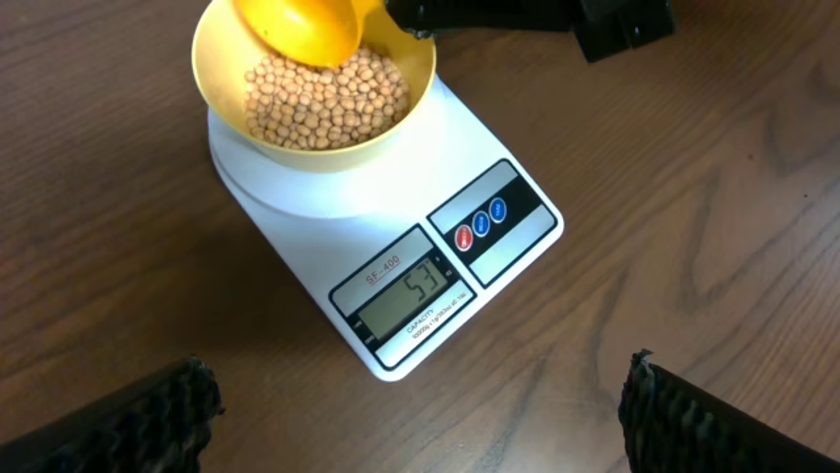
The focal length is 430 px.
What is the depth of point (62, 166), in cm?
26.4
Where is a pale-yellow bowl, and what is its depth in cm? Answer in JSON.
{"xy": [229, 50], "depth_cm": 22.8}
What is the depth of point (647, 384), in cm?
8.8
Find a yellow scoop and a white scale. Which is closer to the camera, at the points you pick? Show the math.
Yellow scoop: at (310, 28), depth ≈ 22.4 cm
White scale: at (407, 234), depth ≈ 25.2 cm
Compare the depths: 22.4 < 25.2
Closer to the camera: yellow scoop
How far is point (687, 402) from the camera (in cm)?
7.6
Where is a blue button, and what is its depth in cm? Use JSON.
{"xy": [496, 204], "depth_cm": 26.7}
